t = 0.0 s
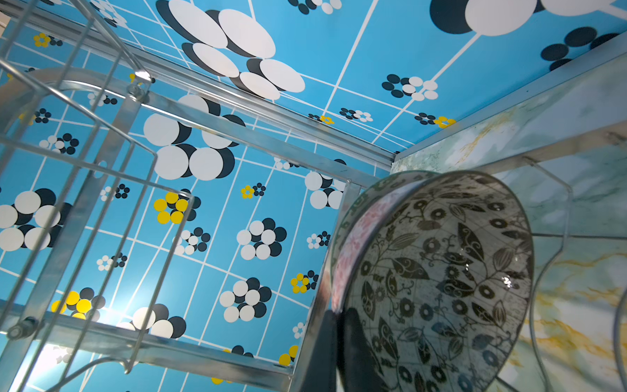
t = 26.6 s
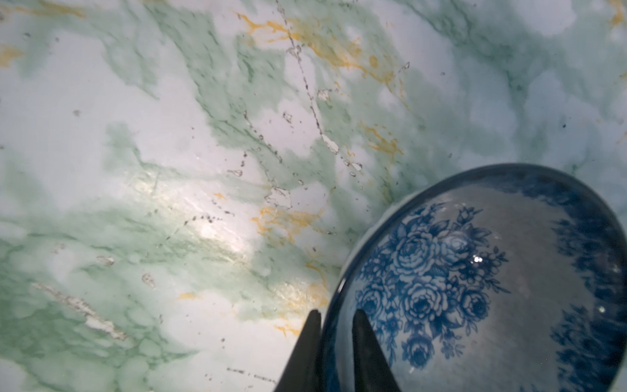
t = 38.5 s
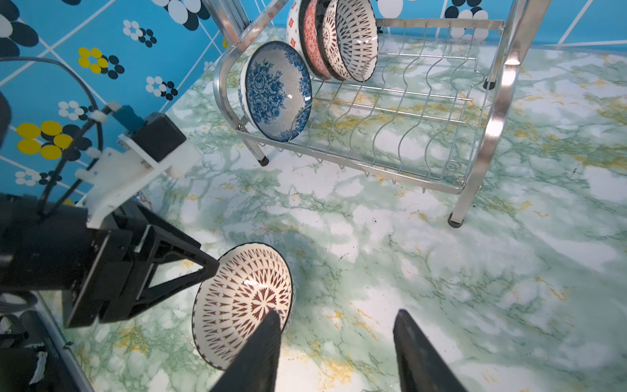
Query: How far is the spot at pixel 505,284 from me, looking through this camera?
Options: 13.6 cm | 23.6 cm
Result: 23.6 cm
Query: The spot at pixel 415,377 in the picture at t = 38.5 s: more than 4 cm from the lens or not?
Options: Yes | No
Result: Yes
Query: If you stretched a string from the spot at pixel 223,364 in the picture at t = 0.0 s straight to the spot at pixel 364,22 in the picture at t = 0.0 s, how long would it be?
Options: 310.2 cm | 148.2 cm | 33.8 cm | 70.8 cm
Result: 33.8 cm
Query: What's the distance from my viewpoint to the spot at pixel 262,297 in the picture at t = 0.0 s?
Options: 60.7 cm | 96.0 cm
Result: 60.7 cm
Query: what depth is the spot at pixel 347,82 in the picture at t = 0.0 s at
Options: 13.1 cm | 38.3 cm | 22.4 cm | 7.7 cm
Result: 38.3 cm
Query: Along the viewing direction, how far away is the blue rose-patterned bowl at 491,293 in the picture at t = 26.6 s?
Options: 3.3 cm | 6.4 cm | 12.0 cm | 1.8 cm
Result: 12.0 cm
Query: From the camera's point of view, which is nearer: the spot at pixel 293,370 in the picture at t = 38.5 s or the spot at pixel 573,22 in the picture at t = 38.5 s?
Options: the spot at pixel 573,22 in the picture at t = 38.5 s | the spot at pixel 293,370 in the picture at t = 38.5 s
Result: the spot at pixel 293,370 in the picture at t = 38.5 s
